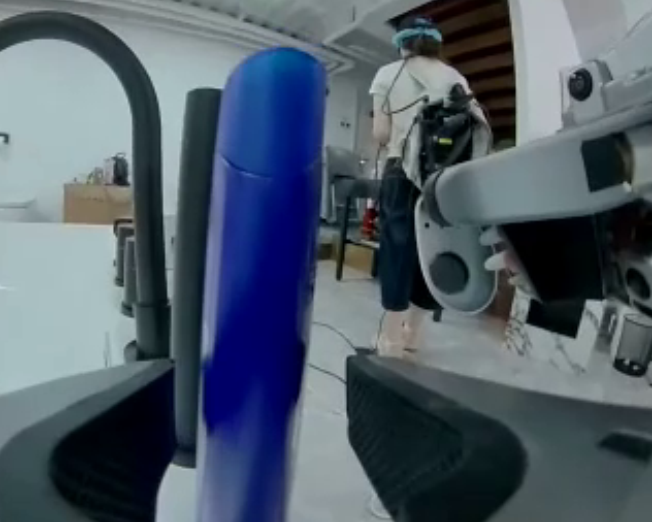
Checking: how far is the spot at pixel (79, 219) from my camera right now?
6.4 feet
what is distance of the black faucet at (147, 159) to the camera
0.7 feet
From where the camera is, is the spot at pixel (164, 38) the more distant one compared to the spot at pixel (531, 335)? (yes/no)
yes
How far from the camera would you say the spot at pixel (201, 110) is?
0.4 feet
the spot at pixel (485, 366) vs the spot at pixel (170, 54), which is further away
the spot at pixel (170, 54)
